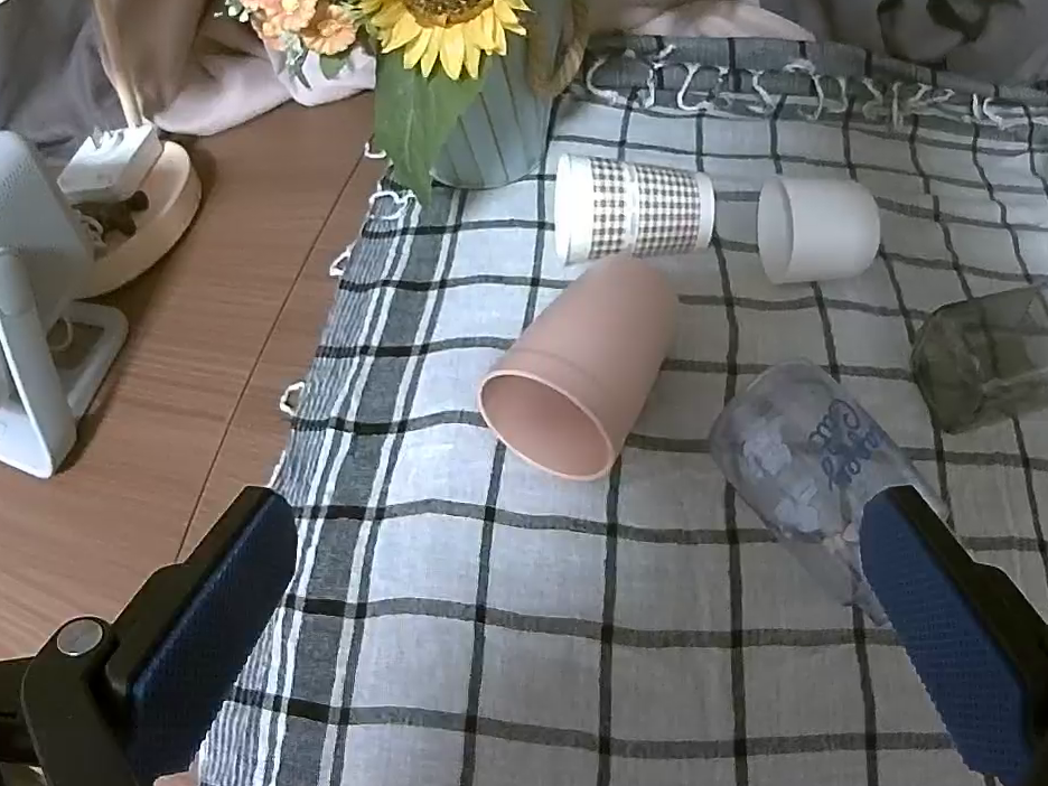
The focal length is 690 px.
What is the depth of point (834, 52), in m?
0.540
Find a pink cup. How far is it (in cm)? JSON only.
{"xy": [581, 366], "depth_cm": 30.5}
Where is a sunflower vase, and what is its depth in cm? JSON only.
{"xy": [475, 8], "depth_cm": 32.3}
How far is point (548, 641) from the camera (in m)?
0.284
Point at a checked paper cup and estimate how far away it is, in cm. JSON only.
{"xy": [632, 209], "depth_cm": 40.5}
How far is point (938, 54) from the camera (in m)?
0.525
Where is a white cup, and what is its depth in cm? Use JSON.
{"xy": [816, 232], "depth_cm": 38.3}
